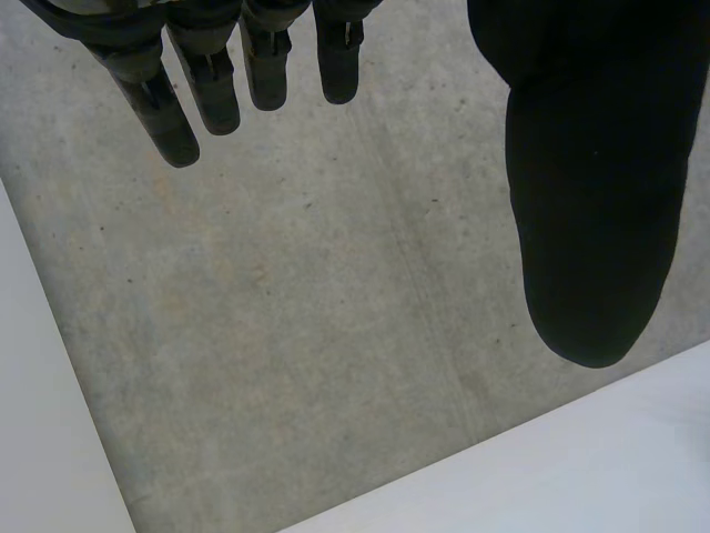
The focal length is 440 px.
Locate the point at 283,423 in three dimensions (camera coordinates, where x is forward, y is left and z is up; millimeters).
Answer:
(719, 120, -254)

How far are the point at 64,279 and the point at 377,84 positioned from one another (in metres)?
0.603

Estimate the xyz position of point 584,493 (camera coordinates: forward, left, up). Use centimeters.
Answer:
(55.1, -29.1, -28.5)

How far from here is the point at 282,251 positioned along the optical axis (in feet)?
2.374

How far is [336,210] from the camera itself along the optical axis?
0.737 metres

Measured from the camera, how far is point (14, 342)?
0.569 metres

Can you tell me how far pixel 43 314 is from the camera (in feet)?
2.124

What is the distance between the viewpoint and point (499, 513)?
570 mm

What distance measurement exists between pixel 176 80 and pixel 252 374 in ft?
1.632

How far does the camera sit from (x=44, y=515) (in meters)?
0.516

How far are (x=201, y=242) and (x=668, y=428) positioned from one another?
0.761 meters

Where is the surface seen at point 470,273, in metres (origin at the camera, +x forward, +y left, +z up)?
(0.766, -0.202, -0.006)

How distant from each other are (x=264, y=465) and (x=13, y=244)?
0.512 meters

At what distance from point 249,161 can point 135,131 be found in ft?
0.607

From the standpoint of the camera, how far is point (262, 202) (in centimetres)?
72.1

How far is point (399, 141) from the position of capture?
2.473 ft

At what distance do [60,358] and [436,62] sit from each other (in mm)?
778

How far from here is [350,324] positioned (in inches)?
28.99
